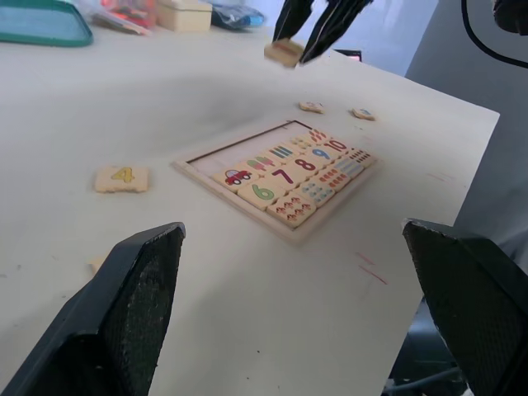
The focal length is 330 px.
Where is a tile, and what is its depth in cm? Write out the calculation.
Pixel: (292, 209)
Opposite edges: (278, 200), (306, 218)
Size in pixels = √((306 − 278)² + (218 − 200)²) = 33 px
Physical size ≈ 2.7 cm
Depth = focal length × physical size / size in pixels = 330 × 2.7 / 33 = 27.0 cm
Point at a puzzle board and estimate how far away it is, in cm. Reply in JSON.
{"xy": [286, 173], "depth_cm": 29.3}
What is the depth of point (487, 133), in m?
0.566
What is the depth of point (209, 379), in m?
0.142
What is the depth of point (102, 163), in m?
0.253
